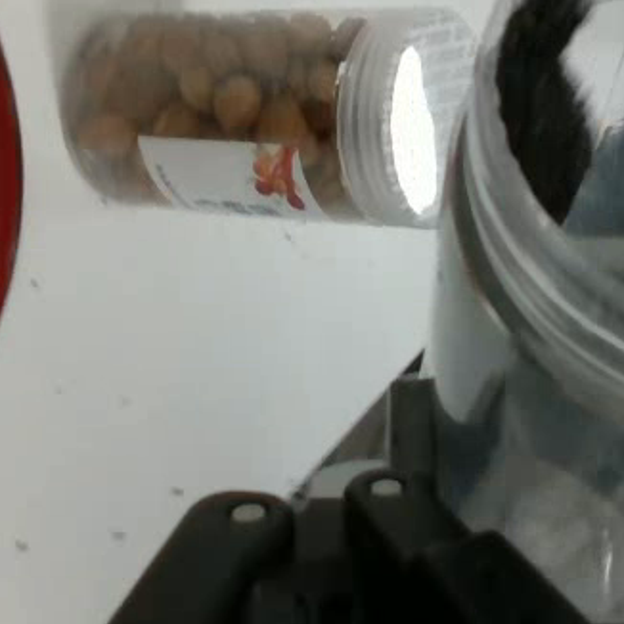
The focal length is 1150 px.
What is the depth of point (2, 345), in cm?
35.8
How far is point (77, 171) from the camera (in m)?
0.38
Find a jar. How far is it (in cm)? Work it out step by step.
Position in the image: (309, 115)
Opposite edges: (268, 14), (268, 215)
Size in the image = 215 − 14 = 201 px
Real size ≈ 6.0 cm
Distance = focal length × real size ÷ size in the image = 1150 × 6.0 ÷ 201 = 34.3 cm
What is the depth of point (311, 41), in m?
0.33
